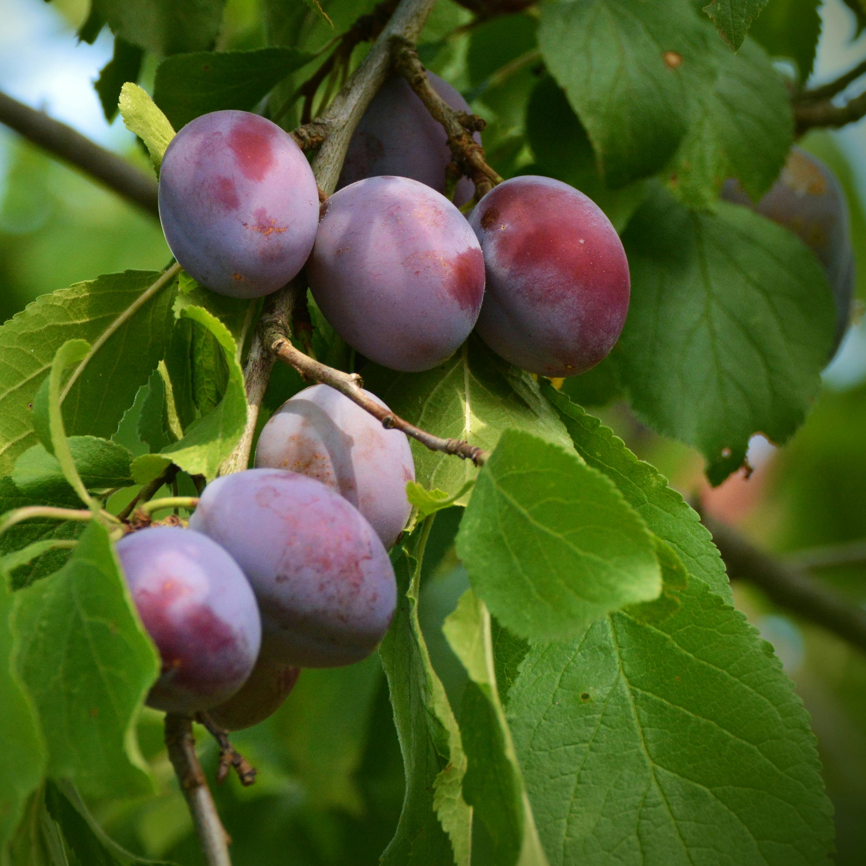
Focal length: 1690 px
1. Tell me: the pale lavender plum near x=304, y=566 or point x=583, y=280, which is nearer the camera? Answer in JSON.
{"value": "pale lavender plum near x=304, y=566"}
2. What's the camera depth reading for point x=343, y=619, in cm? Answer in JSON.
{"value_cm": 33.5}
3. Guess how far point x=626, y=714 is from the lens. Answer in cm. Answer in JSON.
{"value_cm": 39.5}
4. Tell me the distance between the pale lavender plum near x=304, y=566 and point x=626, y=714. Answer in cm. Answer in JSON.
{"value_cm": 10.5}
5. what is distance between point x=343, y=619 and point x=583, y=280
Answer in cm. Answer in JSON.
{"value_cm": 11.2}
